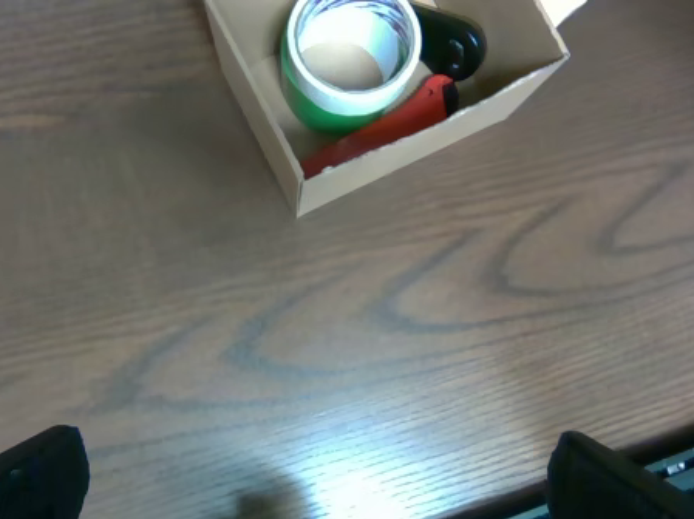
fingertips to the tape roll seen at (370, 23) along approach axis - 0.336 meters
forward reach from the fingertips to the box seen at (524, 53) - 0.305 meters
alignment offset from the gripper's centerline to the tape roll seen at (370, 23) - Right 0.040 meters, up 0.079 meters
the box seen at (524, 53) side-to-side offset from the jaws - Right 0.144 meters
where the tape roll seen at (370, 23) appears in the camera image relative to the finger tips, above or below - Above
